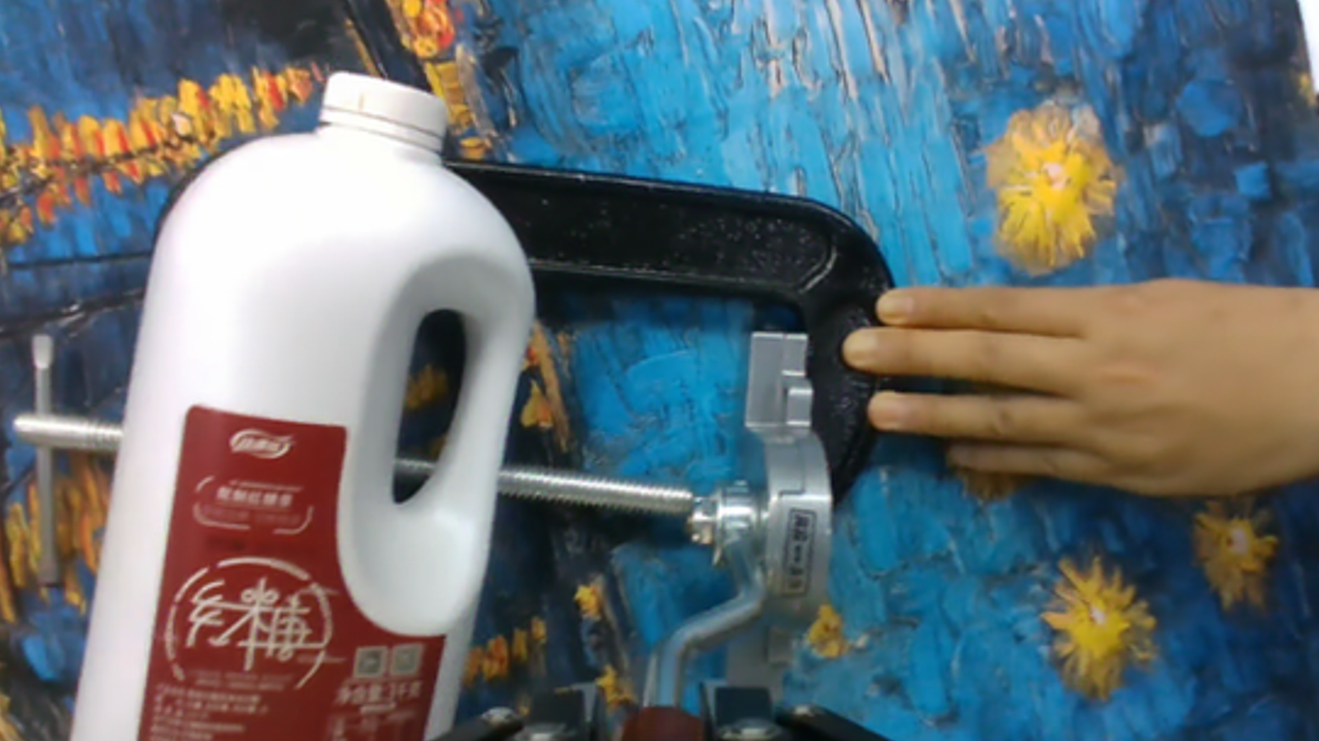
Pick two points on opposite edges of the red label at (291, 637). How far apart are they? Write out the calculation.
Physical span ≈ 8.8 cm
Edges: (157, 618), (440, 660)
Apparent span = √((440 − 157)² + (660 − 618)²) = 286 px
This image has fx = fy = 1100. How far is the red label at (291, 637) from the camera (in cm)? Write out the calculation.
Distance = focal length × physical span / apparent span = 1100 × 8.8 / 286 = 33.8 cm
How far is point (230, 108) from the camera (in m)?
0.43
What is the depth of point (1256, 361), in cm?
38.7
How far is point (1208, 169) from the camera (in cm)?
46.3
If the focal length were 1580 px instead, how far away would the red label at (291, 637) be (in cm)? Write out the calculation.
Distance = focal length × physical span / apparent span = 1580 × 8.8 / 286 = 48.6 cm
